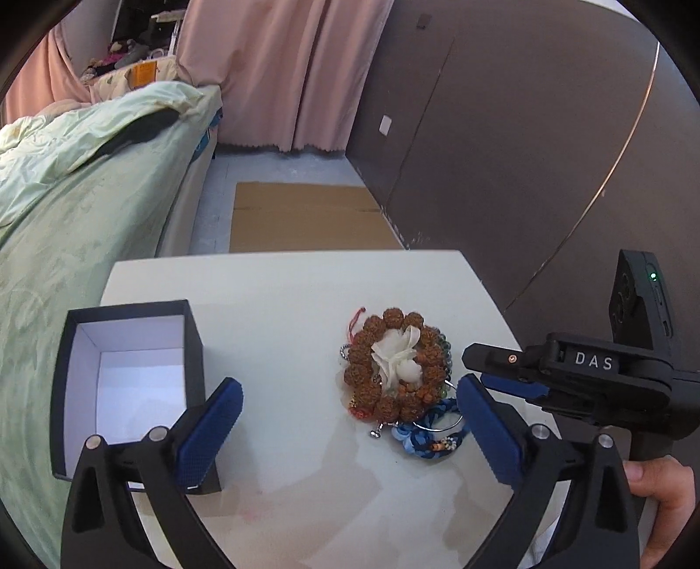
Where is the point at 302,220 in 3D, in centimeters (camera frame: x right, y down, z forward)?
(-19.7, -32.6, 107.0)

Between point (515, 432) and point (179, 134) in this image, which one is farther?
point (179, 134)

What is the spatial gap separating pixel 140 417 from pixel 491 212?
84.7 cm

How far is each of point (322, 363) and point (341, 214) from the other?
1.048m

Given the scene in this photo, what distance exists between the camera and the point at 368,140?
132.0 centimetres

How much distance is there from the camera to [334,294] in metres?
0.262

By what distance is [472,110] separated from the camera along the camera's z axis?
2.117ft

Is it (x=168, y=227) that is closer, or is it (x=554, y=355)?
(x=554, y=355)

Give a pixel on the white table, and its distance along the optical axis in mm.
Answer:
[284,284], 255 mm

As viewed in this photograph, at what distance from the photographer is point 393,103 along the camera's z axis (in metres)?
1.037

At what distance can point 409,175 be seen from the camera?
1022mm

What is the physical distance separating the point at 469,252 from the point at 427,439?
2.408 ft

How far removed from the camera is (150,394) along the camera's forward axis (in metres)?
0.151

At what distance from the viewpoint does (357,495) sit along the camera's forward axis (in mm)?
152

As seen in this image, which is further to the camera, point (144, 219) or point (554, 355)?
point (144, 219)

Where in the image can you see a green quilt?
[78, 198]

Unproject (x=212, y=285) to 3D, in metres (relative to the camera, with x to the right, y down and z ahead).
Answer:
(-0.131, -0.013, 0.231)

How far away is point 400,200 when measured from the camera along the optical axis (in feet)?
3.649

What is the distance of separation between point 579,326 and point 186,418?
0.691m
